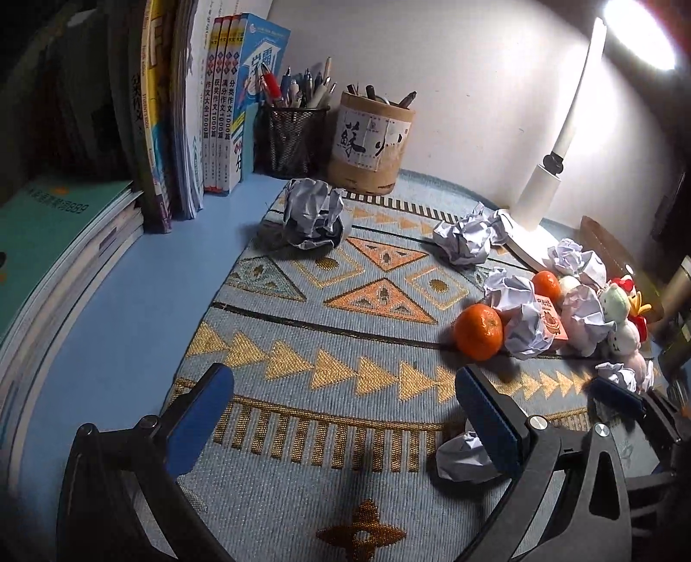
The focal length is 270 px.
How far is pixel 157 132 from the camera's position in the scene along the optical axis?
6.27 inches

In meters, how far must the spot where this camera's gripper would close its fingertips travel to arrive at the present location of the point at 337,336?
0.043

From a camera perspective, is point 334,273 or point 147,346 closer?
point 147,346

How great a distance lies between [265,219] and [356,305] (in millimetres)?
132

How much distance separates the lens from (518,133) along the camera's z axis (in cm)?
30.1

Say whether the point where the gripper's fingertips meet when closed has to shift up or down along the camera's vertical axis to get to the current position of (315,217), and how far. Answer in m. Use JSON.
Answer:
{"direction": "up", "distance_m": 0.088}

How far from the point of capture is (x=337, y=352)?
16.5 cm

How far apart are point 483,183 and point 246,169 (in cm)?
36.9

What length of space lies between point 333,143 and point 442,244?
0.617 feet

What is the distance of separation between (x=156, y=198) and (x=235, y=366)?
17.0cm

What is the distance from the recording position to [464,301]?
21.9 centimetres

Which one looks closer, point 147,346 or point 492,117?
point 147,346

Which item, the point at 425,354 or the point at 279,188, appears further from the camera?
the point at 279,188

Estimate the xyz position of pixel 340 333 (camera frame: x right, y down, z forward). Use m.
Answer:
(-0.001, 0.030, 0.175)

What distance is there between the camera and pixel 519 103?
266mm

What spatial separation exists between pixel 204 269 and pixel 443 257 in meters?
0.226

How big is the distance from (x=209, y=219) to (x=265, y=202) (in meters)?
0.067

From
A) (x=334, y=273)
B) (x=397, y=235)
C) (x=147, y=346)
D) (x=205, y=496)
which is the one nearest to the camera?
(x=205, y=496)

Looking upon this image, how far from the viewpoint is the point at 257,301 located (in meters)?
0.181

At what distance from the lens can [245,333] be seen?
0.162 m

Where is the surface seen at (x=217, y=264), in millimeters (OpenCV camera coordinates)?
(-102, -19, 199)

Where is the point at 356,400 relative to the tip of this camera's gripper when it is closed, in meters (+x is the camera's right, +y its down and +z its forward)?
(0.008, 0.030, 0.014)

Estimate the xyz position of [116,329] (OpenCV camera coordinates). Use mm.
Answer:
(-163, 29, 138)

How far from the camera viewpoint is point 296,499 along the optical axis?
100 millimetres

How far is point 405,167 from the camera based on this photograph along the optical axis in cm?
38.0

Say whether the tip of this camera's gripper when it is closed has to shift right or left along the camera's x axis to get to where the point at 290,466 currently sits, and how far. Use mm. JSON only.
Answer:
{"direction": "left", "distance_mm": 26}

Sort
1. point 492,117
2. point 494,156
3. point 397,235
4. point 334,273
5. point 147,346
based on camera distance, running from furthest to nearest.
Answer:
point 494,156 → point 492,117 → point 397,235 → point 334,273 → point 147,346
